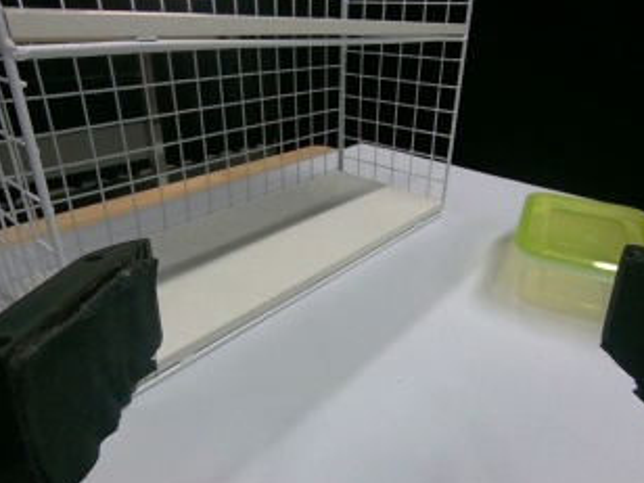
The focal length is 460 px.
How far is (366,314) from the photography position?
0.35 m

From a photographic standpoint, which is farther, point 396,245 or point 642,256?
point 396,245

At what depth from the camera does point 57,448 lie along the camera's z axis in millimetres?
62

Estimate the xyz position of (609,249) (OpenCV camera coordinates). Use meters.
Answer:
(0.224, 0.007, 0.343)

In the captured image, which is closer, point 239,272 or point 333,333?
point 333,333

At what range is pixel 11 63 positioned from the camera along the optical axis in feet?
0.59

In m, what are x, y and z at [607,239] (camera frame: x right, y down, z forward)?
(0.235, -0.002, 0.363)

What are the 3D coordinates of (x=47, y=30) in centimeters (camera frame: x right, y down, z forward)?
(-11.0, -8.5, 18.5)

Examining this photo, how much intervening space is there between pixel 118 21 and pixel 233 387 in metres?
0.20

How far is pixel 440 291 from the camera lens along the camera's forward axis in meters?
0.38

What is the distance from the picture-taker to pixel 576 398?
271mm

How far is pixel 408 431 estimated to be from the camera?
0.25m

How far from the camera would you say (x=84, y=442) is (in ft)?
0.22

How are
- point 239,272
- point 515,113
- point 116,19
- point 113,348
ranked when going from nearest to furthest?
1. point 113,348
2. point 116,19
3. point 239,272
4. point 515,113

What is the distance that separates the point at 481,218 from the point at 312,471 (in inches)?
14.53

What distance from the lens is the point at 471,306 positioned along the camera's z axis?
359 millimetres

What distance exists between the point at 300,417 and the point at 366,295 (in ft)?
0.44

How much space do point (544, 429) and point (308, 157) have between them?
0.51 meters

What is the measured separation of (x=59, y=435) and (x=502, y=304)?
0.35 meters

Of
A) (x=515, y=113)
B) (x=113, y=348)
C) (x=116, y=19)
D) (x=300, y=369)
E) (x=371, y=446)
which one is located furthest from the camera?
(x=515, y=113)

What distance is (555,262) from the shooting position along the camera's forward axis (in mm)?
329

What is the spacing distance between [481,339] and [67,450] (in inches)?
11.87
